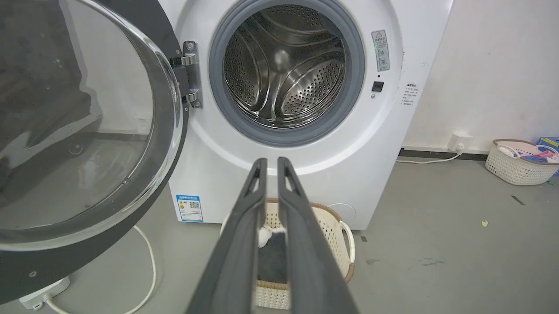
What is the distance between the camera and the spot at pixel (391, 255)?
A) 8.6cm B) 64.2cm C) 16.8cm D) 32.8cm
B) 64.2cm
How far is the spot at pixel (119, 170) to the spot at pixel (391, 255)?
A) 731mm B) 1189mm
A) 731mm
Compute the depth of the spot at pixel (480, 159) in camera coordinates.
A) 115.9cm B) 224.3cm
A) 115.9cm
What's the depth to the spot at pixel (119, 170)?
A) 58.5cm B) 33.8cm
B) 33.8cm
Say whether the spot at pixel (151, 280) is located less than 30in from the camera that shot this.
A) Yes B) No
A) Yes
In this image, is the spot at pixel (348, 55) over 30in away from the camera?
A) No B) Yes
A) No
